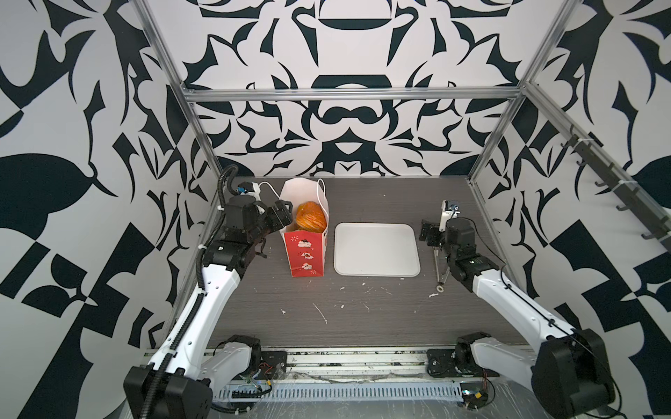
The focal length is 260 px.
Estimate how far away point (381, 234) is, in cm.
103.2
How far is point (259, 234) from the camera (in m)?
0.622
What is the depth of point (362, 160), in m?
1.225
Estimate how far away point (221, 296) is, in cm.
47.8
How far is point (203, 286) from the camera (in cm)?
46.9
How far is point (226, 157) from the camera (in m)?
1.201
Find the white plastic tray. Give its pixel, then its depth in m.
(361, 249), 0.985 m
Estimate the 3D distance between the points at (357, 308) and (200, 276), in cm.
53.6
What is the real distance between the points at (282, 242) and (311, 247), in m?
0.091
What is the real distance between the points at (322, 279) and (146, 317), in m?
0.518
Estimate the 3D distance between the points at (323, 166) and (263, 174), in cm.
29.3
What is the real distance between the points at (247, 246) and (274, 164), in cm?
74.0
